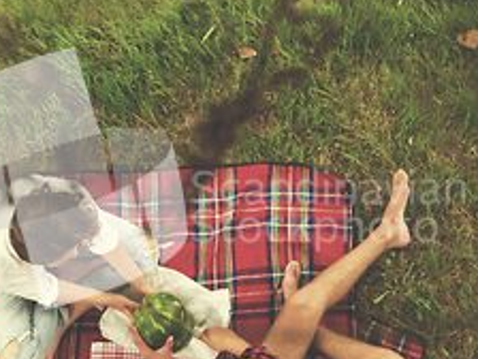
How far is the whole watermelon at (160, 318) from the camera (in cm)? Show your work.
Opposite edges: (158, 291), (158, 349)
Real size ≈ 28.1 cm
Apparent size = 349 − 291 = 58 px
Focal length ≈ 640 px
Depth = focal length × real size ÷ apparent size = 640 × 28.1 ÷ 58 = 310.1 cm
